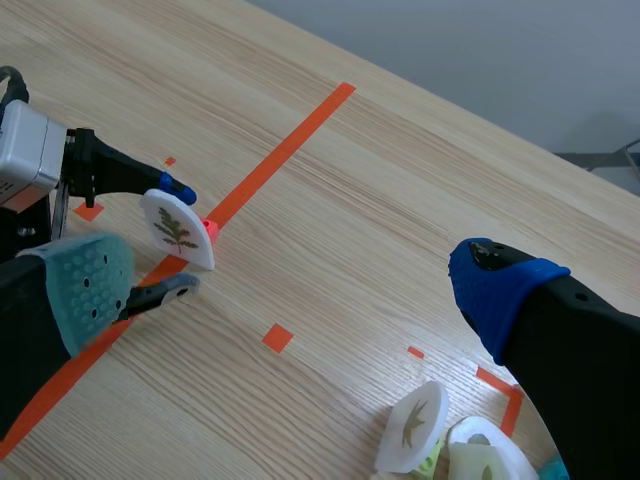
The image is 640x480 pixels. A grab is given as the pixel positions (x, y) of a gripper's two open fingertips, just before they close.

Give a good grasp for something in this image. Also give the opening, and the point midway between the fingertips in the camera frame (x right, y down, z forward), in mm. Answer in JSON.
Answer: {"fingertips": [[141, 238], [202, 203]], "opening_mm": 53, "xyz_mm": [-119, -14, 303]}

